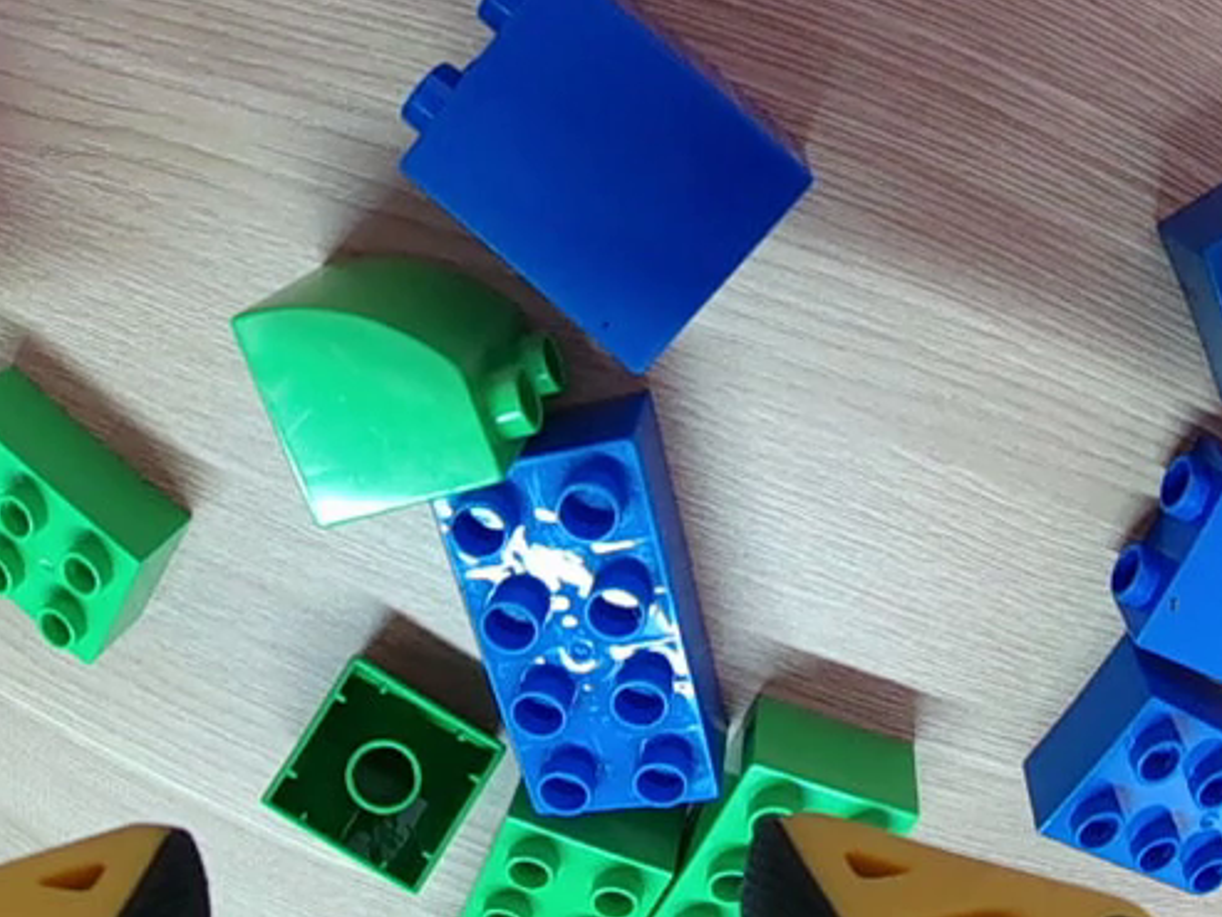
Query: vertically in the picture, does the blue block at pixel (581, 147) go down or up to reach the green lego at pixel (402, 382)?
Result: down
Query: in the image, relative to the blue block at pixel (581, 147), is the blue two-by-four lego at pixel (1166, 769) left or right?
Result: right
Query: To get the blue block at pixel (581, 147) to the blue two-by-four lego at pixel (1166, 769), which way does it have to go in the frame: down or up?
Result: down
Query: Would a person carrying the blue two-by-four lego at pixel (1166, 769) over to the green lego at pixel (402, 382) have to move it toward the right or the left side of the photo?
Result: left
